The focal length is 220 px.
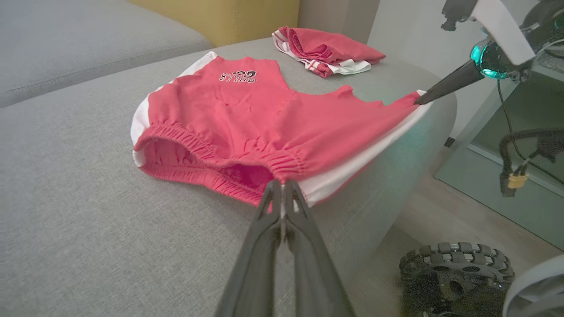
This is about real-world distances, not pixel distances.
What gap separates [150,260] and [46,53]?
2.048 ft

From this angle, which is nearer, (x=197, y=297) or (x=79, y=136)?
(x=197, y=297)

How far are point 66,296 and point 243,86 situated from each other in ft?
0.970

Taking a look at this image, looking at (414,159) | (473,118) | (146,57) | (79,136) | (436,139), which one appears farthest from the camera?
(473,118)

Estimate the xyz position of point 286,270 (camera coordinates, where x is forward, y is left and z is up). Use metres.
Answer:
(0.180, -0.003, -0.086)

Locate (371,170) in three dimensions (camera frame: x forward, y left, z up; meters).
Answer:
(0.281, -0.116, -0.003)

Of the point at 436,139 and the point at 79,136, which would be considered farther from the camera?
the point at 436,139

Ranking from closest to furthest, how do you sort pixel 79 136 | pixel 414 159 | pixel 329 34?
pixel 79 136, pixel 414 159, pixel 329 34

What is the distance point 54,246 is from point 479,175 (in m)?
1.150

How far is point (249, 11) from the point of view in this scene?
637mm

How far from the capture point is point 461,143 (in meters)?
0.867

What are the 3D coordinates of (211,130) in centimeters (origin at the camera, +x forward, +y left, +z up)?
(20.0, 6.5, 3.5)

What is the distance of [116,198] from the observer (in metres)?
0.197

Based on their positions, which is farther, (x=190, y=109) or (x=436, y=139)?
(x=436, y=139)

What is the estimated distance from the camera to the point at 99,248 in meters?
0.170

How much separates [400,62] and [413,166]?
1.194ft

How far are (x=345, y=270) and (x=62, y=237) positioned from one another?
0.248 metres

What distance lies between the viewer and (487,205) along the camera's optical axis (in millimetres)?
818

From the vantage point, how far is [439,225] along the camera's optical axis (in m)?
0.716

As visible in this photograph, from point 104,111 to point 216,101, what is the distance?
154mm

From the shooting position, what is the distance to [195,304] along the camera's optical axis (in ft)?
0.530

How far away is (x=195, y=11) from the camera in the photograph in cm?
70.3

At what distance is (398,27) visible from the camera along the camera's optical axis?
0.848 metres
